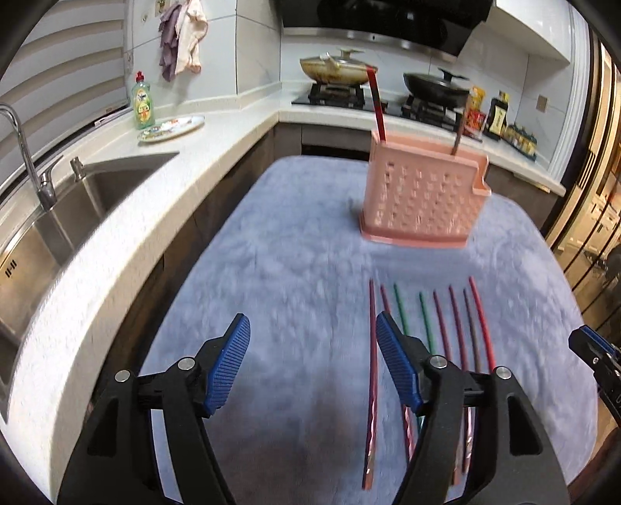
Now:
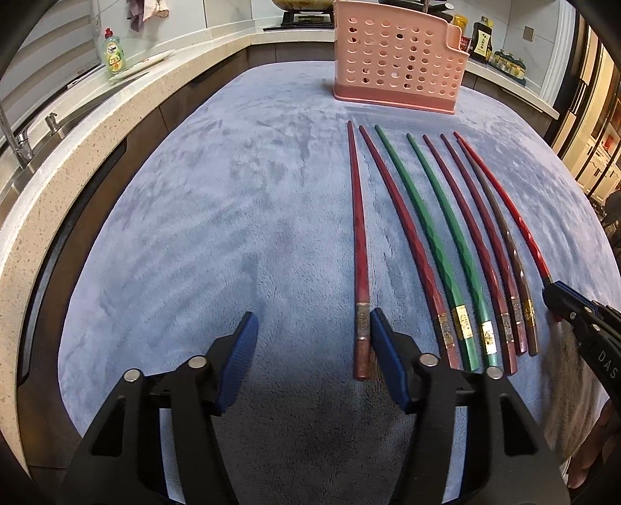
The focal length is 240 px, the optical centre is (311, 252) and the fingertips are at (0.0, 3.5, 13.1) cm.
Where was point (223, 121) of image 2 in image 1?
[258, 255]
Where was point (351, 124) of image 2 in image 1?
[373, 284]
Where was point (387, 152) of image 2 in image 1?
[400, 318]
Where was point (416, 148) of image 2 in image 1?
[425, 311]
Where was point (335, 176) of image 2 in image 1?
[356, 350]
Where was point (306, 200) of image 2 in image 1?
[333, 374]
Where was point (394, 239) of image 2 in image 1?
[391, 407]
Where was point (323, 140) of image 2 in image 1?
[349, 304]
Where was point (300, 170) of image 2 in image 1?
[330, 342]
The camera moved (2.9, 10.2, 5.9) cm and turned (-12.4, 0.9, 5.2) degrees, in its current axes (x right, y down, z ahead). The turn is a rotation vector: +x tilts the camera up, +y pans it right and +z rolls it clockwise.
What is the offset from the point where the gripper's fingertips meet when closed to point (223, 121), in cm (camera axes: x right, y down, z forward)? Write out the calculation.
In image 1: (258, 255)
Lens distortion: too large to triangulate
Estimated depth ≈ 24.4 cm
Right of the camera ≈ -10.6 cm
Down from the camera ≈ -15.8 cm
From the fingertips = (right, down, depth) - fingertips = (-10.6, -15.8, 24.4) - (0.0, 3.5, 13.1) = (-10.6, -19.3, 11.3) cm
Between the fingers? no
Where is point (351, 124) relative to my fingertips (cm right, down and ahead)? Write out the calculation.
In image 1: (373, 284)
Lens distortion: too large to triangulate
Estimated depth ≈ 22.4 cm
Right of the camera ≈ 4.2 cm
Down from the camera ≈ -13.4 cm
From the fingertips = (right, down, depth) - fingertips = (4.2, -13.4, 22.4) - (0.0, 3.5, 13.1) = (4.2, -16.9, 9.3) cm
Between the fingers? no
